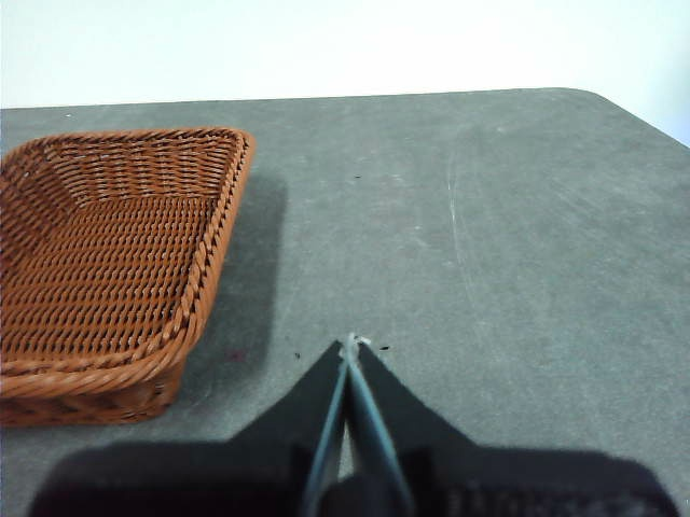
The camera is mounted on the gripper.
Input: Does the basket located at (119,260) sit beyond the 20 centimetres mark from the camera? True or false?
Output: true
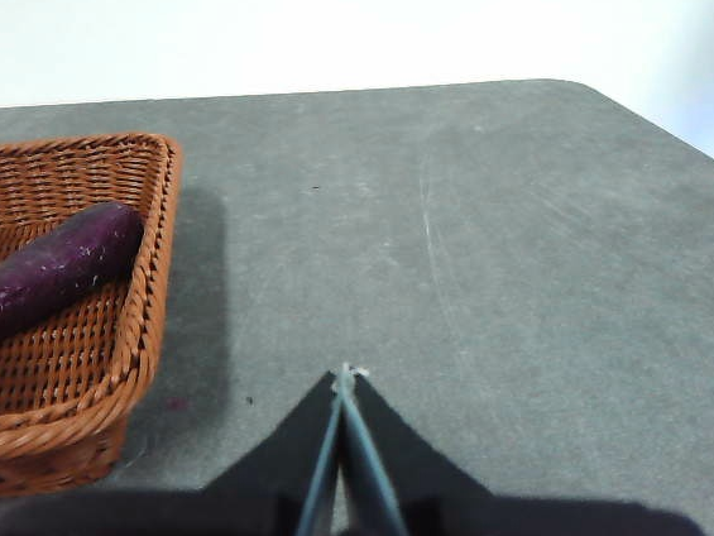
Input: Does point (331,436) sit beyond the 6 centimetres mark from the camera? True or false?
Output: true
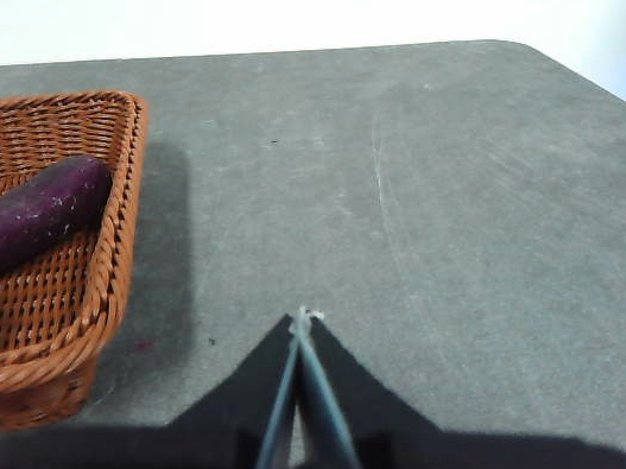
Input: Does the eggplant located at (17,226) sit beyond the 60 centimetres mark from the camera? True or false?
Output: false
